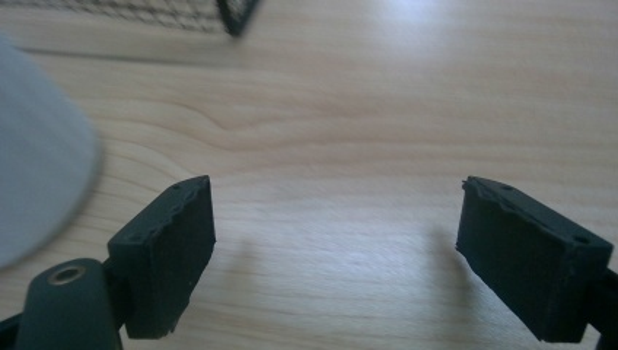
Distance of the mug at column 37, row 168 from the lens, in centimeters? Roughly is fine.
Roughly 11cm from the viewpoint.
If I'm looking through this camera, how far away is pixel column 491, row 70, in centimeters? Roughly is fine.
Close to 15cm.
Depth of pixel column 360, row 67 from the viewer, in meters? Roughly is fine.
Depth: 0.15m.
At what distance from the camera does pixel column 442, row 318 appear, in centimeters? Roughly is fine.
The depth is 10cm.
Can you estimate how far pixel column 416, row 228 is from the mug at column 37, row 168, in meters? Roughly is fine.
It comes to 0.13m.
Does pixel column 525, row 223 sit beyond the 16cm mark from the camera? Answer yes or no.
No.
